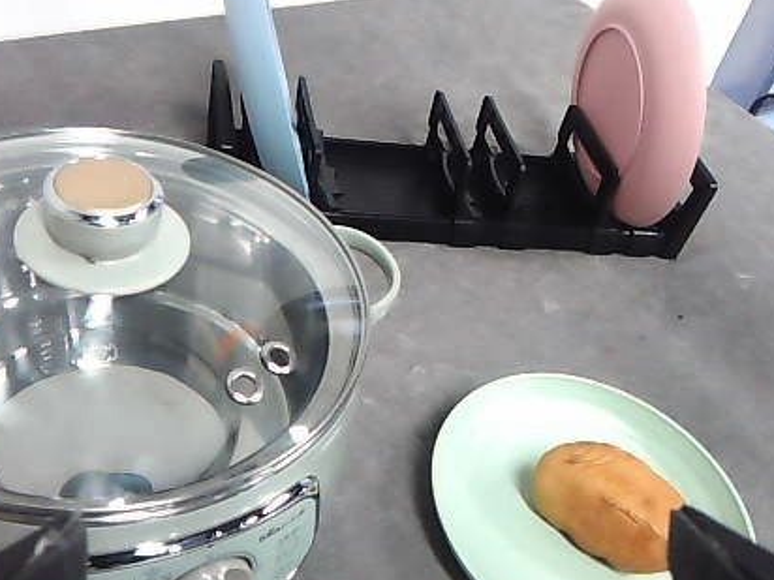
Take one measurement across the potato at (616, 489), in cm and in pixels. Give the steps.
Actual size: about 6.3 cm
Endpoints: (583, 549), (636, 456)
Apparent size = sqrt((636 - 583)^2 + (549 - 456)^2) = 107 px
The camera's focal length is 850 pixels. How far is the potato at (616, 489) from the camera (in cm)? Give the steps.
Depth = focal length * actual size / apparent size = 850 * 6.3 / 107 = 50.0 cm
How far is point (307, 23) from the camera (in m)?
0.934
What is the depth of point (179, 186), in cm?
46.9
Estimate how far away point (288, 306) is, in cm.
47.0
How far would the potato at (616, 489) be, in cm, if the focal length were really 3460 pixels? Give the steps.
Depth = focal length * actual size / apparent size = 3460 * 6.3 / 107 = 203.7 cm
